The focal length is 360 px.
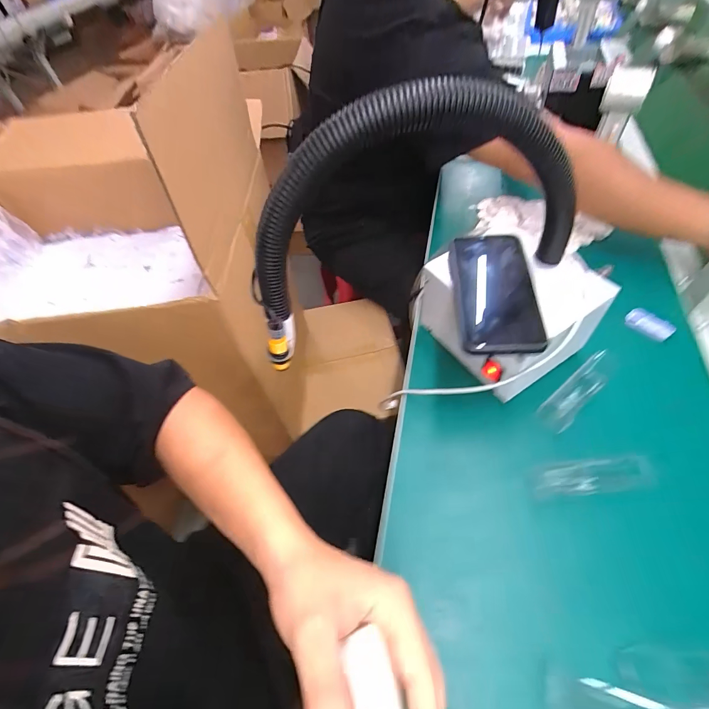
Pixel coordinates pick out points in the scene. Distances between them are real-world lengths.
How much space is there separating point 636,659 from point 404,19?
0.769m

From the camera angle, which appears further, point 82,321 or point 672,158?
point 672,158

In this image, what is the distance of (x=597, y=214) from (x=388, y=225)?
380mm

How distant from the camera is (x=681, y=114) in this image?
1.071 m

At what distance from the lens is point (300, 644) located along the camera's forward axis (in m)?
0.175

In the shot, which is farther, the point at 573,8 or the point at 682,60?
the point at 573,8

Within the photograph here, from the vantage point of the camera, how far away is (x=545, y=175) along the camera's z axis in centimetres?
32.1

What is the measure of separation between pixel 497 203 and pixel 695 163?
3.518 feet

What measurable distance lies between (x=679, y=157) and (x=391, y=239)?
1103 millimetres

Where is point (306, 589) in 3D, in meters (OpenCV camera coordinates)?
(-0.027, 0.132, 0.201)

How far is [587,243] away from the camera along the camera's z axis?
0.560m

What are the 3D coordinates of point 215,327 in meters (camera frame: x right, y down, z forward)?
(-0.164, -0.032, 0.437)

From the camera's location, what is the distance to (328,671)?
167mm

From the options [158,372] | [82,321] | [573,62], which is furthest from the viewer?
[573,62]

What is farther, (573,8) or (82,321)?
(573,8)

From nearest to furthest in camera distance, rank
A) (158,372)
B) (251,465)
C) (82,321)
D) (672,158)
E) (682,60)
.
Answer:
(251,465) < (158,372) < (82,321) < (682,60) < (672,158)

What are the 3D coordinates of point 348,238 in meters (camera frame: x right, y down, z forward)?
(-0.012, -0.276, 0.871)

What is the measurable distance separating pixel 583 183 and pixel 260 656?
751 millimetres

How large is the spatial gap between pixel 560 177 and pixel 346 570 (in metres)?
0.356

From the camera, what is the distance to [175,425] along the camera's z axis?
310 mm

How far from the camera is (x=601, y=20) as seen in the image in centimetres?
103.5

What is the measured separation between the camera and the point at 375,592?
0.205 m

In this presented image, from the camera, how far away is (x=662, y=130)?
44.01 inches
